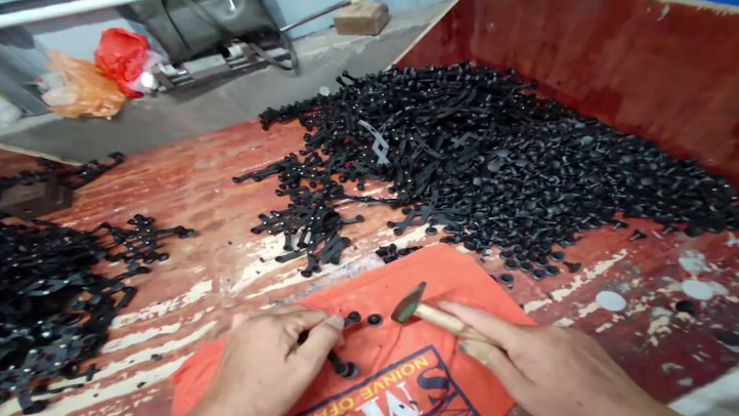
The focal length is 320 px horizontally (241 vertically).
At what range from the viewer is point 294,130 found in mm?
652

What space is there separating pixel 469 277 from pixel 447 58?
0.662 meters

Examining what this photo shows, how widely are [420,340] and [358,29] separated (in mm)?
724

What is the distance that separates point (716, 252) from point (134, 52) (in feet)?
2.976

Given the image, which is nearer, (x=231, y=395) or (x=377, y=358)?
(x=231, y=395)

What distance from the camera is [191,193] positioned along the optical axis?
1.881 ft

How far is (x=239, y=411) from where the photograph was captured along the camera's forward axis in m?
0.204

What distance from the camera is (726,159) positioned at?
369 mm

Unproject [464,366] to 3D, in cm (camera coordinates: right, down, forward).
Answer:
(8.9, 19.4, 28.1)

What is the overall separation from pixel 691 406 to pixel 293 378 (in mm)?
638

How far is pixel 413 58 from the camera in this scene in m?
0.699

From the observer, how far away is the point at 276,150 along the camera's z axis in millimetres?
626

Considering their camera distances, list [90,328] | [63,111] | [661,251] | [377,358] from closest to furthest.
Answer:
[377,358], [661,251], [90,328], [63,111]

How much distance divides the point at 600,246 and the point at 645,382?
0.179 metres

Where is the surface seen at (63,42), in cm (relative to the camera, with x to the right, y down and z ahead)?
(-54.6, -39.2, 62.5)

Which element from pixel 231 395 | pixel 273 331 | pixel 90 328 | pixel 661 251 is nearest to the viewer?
pixel 231 395

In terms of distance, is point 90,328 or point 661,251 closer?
point 661,251

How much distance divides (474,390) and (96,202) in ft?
2.324

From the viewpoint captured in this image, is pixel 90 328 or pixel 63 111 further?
pixel 63 111

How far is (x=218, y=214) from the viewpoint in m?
0.528

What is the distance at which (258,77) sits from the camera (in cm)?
65.5

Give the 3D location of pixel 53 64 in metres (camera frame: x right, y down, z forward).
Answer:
(-0.484, -0.292, 0.537)

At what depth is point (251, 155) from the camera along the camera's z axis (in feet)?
2.055
